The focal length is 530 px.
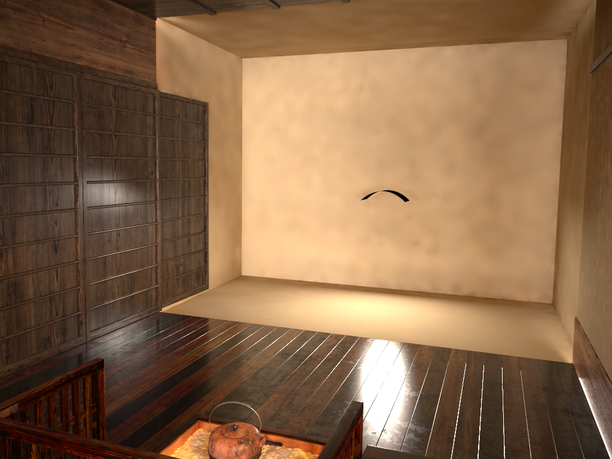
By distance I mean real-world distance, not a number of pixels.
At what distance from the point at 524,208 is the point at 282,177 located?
2.70 metres

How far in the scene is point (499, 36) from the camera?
515 centimetres

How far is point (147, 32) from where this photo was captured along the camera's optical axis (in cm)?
451

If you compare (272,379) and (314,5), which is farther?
(314,5)

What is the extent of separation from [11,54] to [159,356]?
2184mm

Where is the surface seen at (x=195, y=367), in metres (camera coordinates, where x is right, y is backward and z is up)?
(-0.74, -3.53, -1.02)

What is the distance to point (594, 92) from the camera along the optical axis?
11.4 feet

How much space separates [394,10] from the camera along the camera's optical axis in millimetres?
4405

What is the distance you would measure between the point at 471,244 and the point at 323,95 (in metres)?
2.32

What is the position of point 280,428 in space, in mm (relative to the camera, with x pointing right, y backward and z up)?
(-131, -2727, -1105)

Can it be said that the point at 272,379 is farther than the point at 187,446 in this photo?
Yes

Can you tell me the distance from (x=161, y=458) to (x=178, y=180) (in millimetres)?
3858

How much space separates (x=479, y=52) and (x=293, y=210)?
8.71 feet

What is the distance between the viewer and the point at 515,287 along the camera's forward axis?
5.53m

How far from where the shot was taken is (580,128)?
4270mm

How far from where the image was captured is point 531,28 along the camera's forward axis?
4.86m

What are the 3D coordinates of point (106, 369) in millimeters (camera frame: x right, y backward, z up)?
(-1311, -3484, -1019)

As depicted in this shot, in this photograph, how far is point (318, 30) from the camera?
5.07 meters

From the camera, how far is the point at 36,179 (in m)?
3.51

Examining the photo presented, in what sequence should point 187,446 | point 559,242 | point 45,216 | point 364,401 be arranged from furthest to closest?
point 559,242 > point 45,216 > point 364,401 > point 187,446

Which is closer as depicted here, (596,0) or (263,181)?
(596,0)

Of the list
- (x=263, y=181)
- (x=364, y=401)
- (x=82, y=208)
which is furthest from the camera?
(x=263, y=181)

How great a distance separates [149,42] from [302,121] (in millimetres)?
2119
